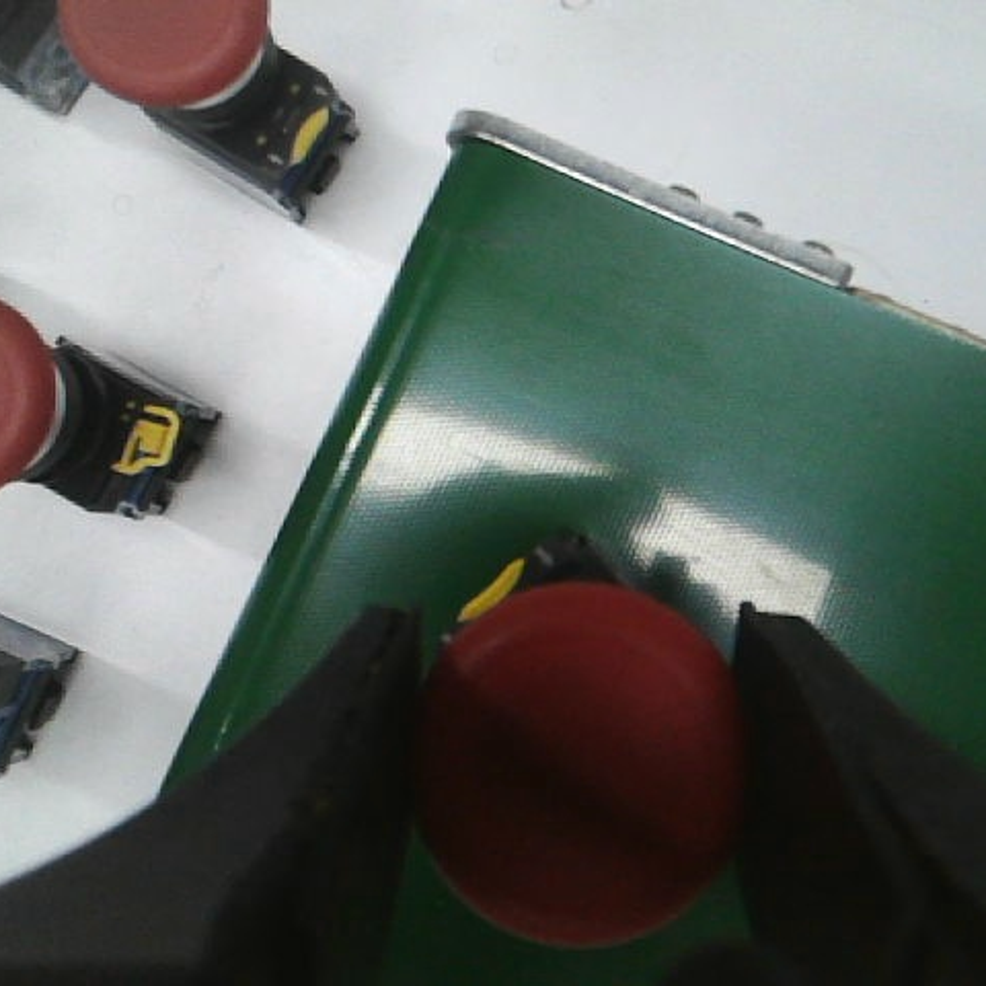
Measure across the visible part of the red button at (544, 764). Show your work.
Actual size ≈ 3.6 cm
Edge pixels: (415, 764), (742, 764)
Size in the image = 742 − 415 = 327 px
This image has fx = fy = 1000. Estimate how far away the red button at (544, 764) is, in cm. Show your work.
Distance = focal length × actual size / size in the image = 1000 × 3.6 / 327 = 11.0 cm
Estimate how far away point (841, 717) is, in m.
0.095
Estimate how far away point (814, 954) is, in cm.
9.3
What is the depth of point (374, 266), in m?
0.254
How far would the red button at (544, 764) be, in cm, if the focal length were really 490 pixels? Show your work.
Distance = focal length × actual size / size in the image = 490 × 3.6 / 327 = 5.4 cm
